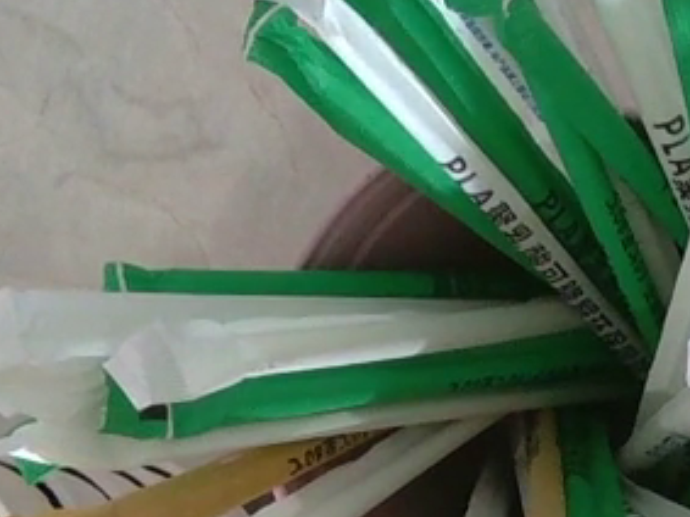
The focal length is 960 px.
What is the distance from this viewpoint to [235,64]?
1.374 feet

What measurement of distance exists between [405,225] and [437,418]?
0.042 metres

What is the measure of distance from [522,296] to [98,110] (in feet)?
0.963

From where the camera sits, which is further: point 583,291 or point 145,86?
point 145,86

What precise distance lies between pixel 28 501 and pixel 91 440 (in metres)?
0.049

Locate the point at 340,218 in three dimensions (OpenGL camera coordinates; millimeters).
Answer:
(-1, 8, -193)

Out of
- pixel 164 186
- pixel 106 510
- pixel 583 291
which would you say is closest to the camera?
pixel 106 510

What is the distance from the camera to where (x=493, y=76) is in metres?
0.156

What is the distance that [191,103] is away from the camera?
16.72 inches

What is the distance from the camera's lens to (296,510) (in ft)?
0.539

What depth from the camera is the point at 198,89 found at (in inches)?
16.74

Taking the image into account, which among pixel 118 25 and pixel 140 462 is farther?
pixel 118 25

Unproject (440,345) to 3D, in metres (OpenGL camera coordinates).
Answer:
(0.018, -0.017, -0.181)

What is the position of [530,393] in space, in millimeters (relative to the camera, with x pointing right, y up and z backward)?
(38, -28, -194)

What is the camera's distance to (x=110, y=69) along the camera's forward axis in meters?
0.452

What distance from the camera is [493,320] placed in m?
0.190

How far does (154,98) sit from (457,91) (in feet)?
0.975

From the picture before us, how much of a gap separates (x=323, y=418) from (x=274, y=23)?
67 mm

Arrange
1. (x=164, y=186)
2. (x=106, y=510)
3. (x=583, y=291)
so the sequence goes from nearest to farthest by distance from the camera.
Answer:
(x=106, y=510), (x=583, y=291), (x=164, y=186)

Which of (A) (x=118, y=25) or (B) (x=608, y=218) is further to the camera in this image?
(A) (x=118, y=25)

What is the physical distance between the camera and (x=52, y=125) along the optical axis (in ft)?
1.512

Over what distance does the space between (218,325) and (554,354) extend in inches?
3.00

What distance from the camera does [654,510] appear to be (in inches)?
5.92
